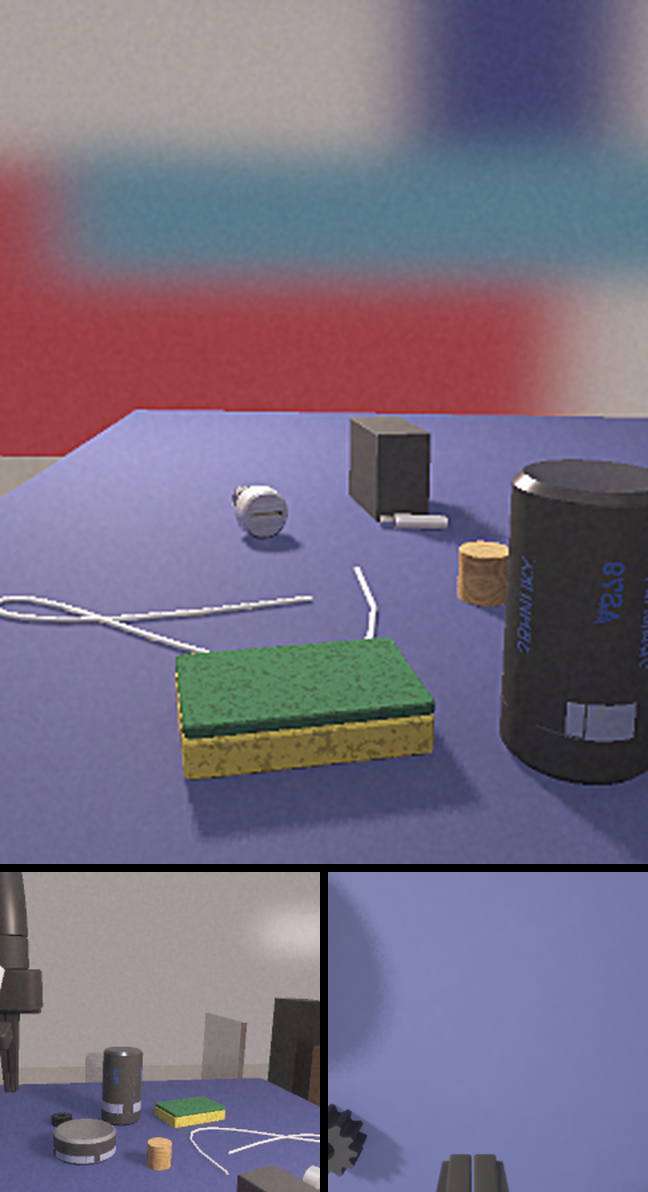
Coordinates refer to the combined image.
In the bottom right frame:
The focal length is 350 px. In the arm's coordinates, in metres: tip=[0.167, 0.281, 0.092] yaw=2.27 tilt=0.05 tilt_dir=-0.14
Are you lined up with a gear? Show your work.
Gear: pixel (331, 1132)
Where the gripper would land: (477, 1083)
Error right in the picture: about -0.066 m
Error up in the picture: about -0.018 m
Picture right, in the arm's axes = (cos(yaw), sin(yaw)) = (cos(2.27), sin(2.27)) = (-0.644, 0.765)
Picture up, in the arm's axes = (-sin(yaw), cos(yaw)) = (-0.765, -0.644)
Move = error right * picture right + error up * picture up = -0.066 * (-0.644, 0.765) + (-0.018) * (-0.765, -0.644) = (0.056, -0.039) m
Target = tip + move = (0.167, 0.281) + (0.056, -0.039) = (0.223, 0.242) m
Distance to move = sqrt(0.056^2 + (-0.039)^2) = 0.068 m
Lined up (within 0.02 m)? 0.068 >= 0.02, so no
